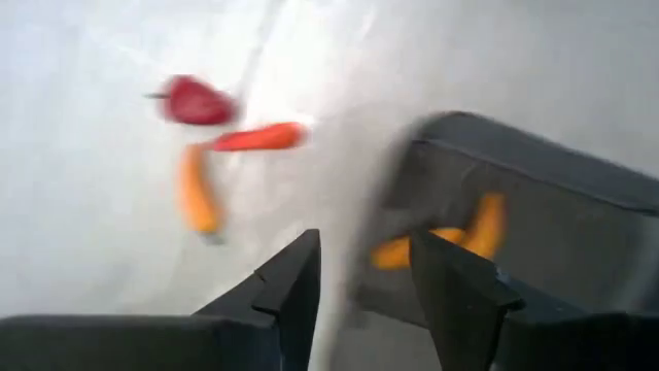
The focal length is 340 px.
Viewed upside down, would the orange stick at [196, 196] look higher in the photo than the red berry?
yes

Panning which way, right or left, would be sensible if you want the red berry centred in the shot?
left

